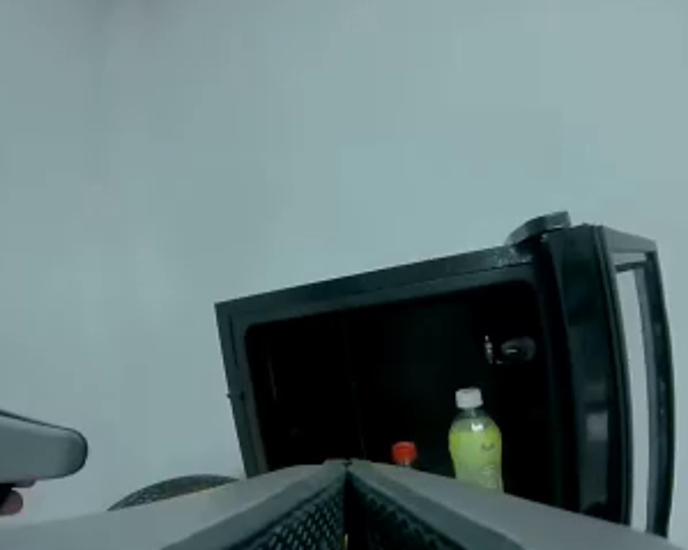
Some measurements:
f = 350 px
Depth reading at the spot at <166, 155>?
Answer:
Roughly 88 cm.
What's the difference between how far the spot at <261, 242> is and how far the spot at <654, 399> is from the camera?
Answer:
Roughly 37 cm.
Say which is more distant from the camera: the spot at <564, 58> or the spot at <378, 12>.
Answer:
The spot at <378, 12>.
